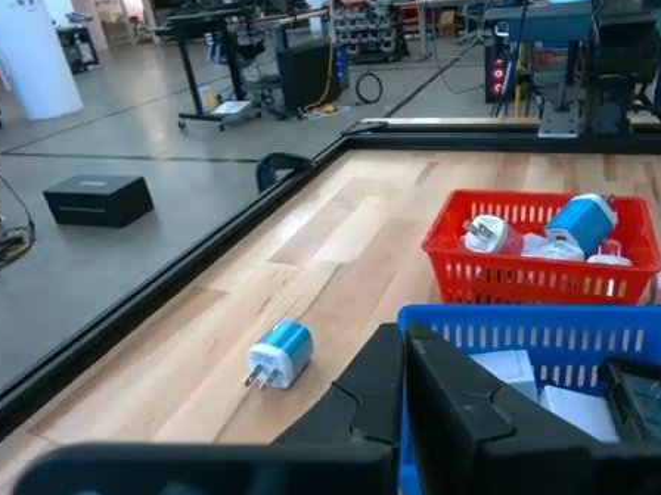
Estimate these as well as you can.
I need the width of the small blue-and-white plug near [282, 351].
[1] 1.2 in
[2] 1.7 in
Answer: 2
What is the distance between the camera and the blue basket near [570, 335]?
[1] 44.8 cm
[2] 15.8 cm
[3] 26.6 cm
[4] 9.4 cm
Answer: 3
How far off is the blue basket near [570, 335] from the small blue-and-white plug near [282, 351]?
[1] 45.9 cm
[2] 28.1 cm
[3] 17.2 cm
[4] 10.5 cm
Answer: 3
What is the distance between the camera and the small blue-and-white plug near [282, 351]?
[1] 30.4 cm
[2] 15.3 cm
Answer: 1
